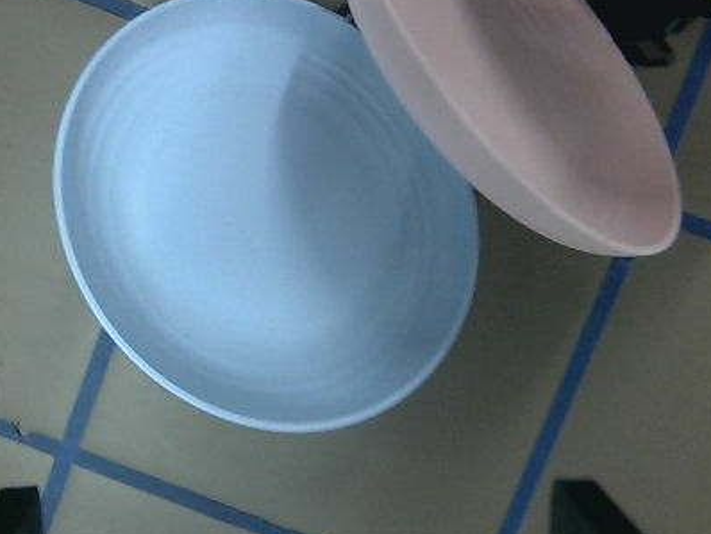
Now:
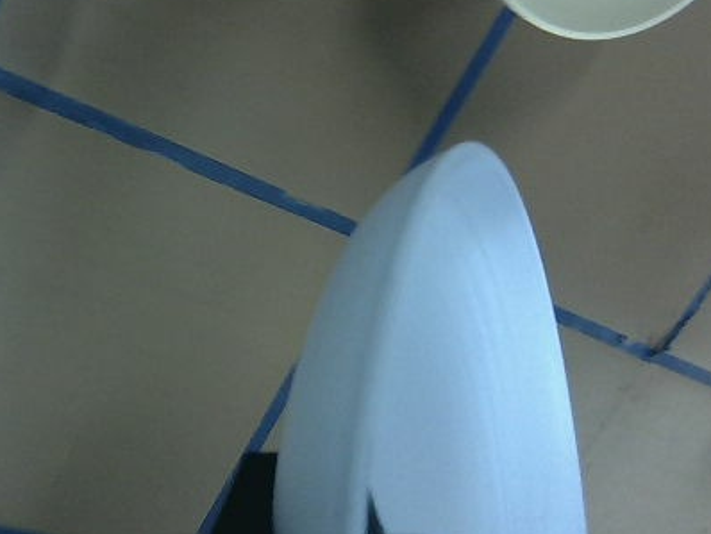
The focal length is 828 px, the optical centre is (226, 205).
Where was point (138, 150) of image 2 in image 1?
out of view
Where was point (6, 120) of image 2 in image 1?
[683, 255]
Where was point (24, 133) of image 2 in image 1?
[698, 266]
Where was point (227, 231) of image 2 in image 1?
out of view
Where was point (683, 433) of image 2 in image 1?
out of view
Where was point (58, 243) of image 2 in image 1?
out of view
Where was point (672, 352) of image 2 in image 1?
out of view
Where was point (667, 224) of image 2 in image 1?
out of view
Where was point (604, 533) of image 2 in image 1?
out of view
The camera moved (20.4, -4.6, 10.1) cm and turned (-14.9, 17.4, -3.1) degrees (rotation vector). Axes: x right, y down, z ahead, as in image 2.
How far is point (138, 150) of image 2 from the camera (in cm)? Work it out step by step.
Same point in image 1: out of view, so can't triangulate
Estimated depth ~ 40.7 cm
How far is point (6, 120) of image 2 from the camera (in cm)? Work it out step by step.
Same point in image 1: (683, 255)
Lens distortion: small
Without the rotation = (683, 255) rotated by (14.9, -17.4, 3.1) degrees = (400, 58)
Disparity in x = 400 - 6 = 394 px
Pixels from centre = 400 - 226 = 174 px
Depth = (focal length * move right - pixels from centre * move ahead) / disparity = (828 * 20.4 - 174 * 10.1) / 394 = (16891.2 - 1757.4) / 394 = 15133.8 / 394 = 38.4 cm
